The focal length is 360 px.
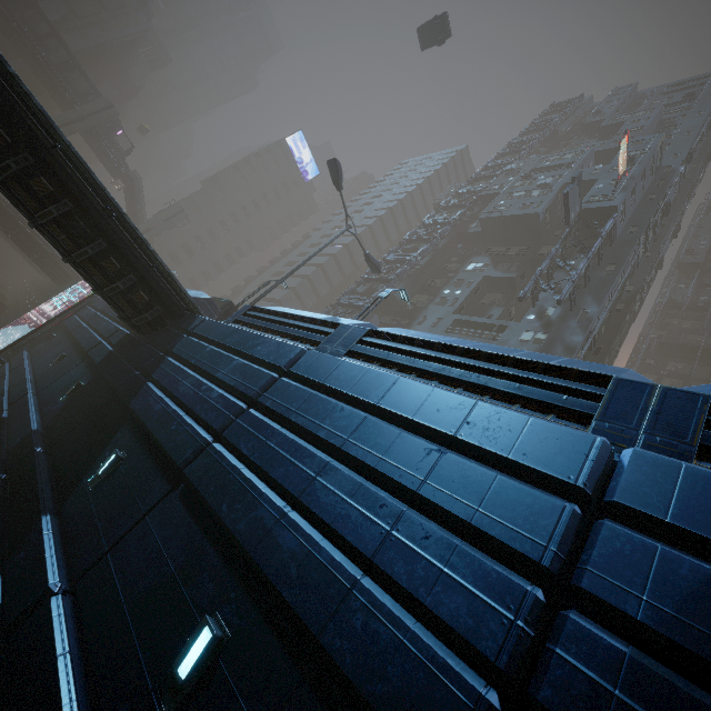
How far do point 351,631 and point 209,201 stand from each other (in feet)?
263

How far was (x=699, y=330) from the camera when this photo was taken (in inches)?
1924

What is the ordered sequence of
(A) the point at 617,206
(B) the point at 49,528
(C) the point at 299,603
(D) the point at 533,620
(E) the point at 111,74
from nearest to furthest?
(D) the point at 533,620, (C) the point at 299,603, (B) the point at 49,528, (A) the point at 617,206, (E) the point at 111,74

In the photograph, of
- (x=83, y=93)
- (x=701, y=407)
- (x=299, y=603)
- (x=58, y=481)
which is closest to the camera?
(x=299, y=603)

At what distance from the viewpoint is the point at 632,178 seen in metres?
30.7

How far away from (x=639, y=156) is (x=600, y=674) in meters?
45.0

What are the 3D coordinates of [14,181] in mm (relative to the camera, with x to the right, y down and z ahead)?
(-9810, -5009, 10242)

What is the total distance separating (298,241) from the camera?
67.6m

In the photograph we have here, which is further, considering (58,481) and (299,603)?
(58,481)

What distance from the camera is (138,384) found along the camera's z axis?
10.5 meters

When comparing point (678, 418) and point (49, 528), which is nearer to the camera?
point (678, 418)

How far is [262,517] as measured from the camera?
203 inches

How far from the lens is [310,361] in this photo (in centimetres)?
775

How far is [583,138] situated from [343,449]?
64443 mm

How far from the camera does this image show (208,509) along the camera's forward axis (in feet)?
19.0

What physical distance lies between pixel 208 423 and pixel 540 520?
20.7 ft

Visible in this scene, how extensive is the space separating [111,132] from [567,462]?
64.6 metres

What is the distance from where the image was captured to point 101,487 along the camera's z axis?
25.2 ft

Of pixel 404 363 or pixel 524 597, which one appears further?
pixel 404 363

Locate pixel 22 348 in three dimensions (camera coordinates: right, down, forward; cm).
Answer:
(-1992, -43, 2128)

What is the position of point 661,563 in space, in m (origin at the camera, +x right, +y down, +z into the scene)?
(2.68, 1.82, 3.11)

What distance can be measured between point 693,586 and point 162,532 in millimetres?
6852

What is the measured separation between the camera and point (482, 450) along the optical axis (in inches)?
181
